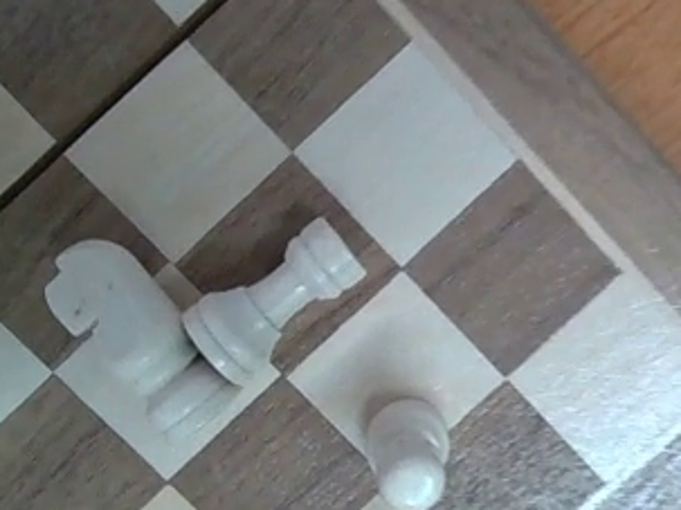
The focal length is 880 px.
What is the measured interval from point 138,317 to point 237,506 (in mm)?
45

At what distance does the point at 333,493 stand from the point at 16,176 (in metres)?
0.084

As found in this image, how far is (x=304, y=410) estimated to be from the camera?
0.171 m

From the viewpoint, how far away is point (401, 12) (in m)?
0.163

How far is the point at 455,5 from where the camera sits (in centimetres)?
16.2

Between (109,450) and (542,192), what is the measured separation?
9.6 cm

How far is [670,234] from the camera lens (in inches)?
6.48

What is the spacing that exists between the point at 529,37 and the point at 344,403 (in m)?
0.078

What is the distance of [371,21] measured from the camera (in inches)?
6.42

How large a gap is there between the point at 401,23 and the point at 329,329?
0.059 metres

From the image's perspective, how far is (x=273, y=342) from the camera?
0.160 m

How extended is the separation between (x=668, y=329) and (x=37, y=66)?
12.8 centimetres

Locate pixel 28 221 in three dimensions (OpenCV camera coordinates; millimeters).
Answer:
(-57, -6, 170)

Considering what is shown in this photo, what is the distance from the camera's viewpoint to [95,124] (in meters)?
0.168

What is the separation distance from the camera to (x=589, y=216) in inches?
6.50

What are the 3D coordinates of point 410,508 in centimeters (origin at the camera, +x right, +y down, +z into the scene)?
(1.3, 4.6, 15.8)

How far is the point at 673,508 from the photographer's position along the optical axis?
6.70 inches

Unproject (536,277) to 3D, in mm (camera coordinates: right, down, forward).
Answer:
(38, 4, 167)
